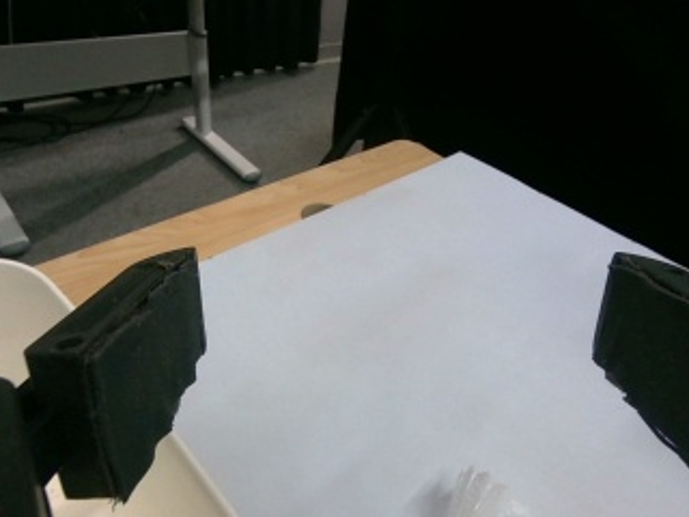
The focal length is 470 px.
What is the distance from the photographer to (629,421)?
34.7 cm

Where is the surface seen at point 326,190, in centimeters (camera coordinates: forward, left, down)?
(57.8, 2.2, -8.3)

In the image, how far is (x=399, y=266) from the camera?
453 mm

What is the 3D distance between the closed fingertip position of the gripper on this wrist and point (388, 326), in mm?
283

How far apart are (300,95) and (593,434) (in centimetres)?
225.0

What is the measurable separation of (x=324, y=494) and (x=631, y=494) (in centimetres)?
20.5

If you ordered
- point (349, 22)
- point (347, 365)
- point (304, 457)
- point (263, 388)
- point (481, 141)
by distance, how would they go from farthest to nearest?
point (349, 22), point (481, 141), point (347, 365), point (263, 388), point (304, 457)

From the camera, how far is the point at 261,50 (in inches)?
94.34

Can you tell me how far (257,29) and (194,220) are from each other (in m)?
2.119

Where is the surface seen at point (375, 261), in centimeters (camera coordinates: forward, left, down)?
(45.2, -3.0, 0.3)

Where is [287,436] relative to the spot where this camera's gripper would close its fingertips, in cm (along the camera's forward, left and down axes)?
(19.2, 5.0, 10.8)

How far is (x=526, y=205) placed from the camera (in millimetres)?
574

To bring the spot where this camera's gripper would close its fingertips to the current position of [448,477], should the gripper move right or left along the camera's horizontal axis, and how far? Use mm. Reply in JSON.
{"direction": "right", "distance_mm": 54}

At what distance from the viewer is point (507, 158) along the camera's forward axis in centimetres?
114.5

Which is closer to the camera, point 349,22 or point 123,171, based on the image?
point 349,22

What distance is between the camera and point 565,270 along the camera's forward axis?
0.482m

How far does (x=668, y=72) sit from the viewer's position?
76.5 cm

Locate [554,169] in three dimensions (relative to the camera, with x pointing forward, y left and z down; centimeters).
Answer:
(101.5, -46.2, -19.7)

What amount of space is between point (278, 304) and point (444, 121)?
3.630 ft

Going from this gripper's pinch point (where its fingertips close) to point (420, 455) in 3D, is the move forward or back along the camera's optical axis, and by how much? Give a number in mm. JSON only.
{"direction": "forward", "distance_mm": 193}

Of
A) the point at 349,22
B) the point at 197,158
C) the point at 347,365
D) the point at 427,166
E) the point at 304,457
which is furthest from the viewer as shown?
the point at 197,158

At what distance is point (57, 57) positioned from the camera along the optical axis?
143.5cm

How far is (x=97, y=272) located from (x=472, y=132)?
1.058 metres

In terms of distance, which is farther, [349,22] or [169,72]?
[169,72]

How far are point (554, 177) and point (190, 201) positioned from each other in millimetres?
1107

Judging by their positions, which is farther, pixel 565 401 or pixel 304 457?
pixel 565 401

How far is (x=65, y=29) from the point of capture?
5.426ft
